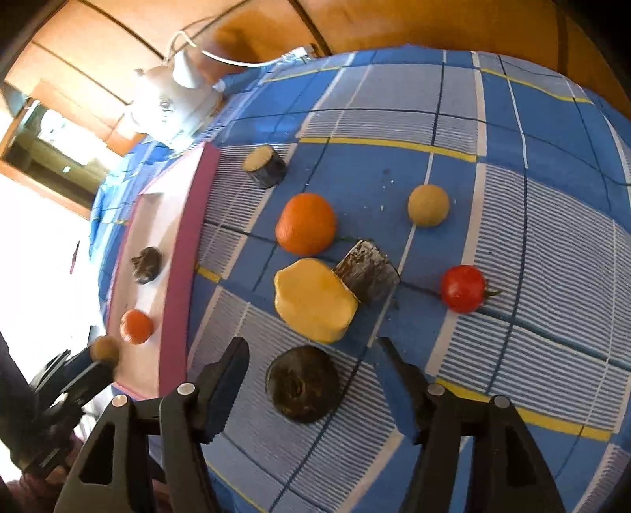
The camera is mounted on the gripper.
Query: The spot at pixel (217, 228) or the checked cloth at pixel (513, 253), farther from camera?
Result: Probably the spot at pixel (217, 228).
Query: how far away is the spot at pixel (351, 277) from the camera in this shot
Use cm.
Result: Approximately 11.9 cm.
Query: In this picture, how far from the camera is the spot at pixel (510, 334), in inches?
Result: 3.8 in, roughly.
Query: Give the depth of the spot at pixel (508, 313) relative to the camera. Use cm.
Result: 10.1 cm, roughly.
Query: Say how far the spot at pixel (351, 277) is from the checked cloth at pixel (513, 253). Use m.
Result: Roughly 0.103 m.
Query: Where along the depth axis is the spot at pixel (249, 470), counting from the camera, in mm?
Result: 133 mm.
